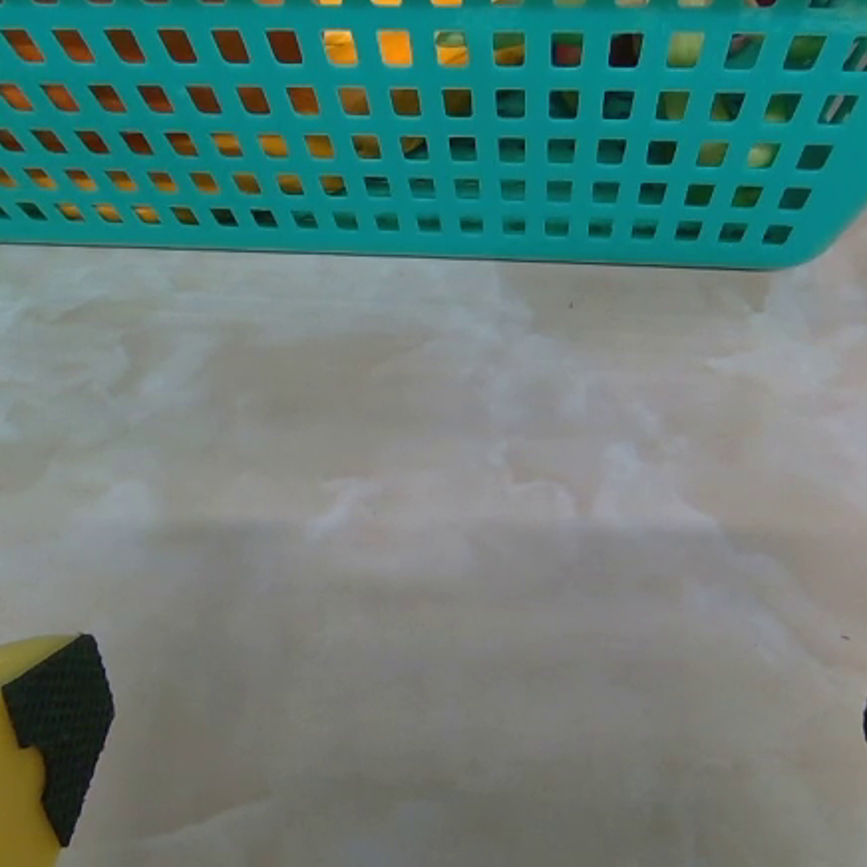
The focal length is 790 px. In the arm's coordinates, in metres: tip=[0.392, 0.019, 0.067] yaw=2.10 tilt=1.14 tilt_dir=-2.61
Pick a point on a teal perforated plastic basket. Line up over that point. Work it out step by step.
Teal perforated plastic basket: at (454, 112)
Going straight down, the gripper lands at: (487, 789)
Gap right in the picture ≈ -0.007 m
Gap up in the picture ≈ 0.114 m
Picture right, in the arm's axes = (cos(yaw), sin(yaw)) = (cos(2.10), sin(2.10)) = (-0.505, 0.863)
Picture up, in the arm's axes = (-sin(yaw), cos(yaw)) = (-0.863, -0.505)
Move = gap right × picture right + gap up × picture up = -0.007 × (-0.505, 0.863) + 0.114 × (-0.863, -0.505) = (-0.095, -0.064) m
Goal = tip + move = (0.392, 0.019) + (-0.095, -0.064) = (0.297, -0.045) m
Length of the move = √((-0.095)² + (-0.064)²) = 0.115 m
Already lined up (within 0.02 m)? 0.115 ≥ 0.02, so no
